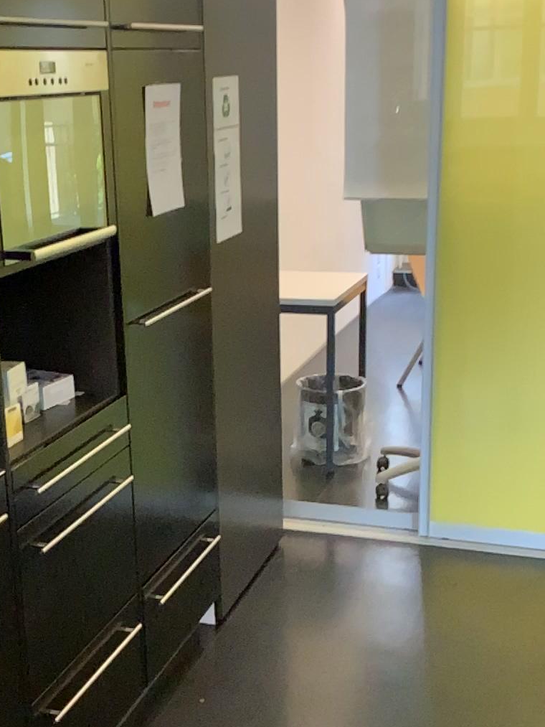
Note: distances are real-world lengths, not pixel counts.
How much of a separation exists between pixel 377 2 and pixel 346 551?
1920 mm

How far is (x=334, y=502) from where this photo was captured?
433 centimetres

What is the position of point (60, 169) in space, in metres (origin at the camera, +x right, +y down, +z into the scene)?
(-0.43, -0.40, 2.32)

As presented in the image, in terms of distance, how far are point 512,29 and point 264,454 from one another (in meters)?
1.53

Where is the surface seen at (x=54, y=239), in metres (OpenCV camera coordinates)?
(-0.45, -0.26, 2.34)

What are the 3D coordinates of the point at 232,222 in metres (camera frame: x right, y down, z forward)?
(-0.12, -0.40, 3.28)

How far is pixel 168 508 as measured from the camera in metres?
2.99

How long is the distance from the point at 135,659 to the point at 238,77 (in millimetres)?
1598

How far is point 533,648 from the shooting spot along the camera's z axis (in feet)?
10.7

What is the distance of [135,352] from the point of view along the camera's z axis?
271 cm

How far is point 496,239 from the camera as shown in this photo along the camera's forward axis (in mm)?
3752

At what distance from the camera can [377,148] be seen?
4229mm

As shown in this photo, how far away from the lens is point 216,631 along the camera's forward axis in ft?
10.9

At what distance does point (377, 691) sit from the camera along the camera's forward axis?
303cm

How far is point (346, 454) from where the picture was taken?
450 cm
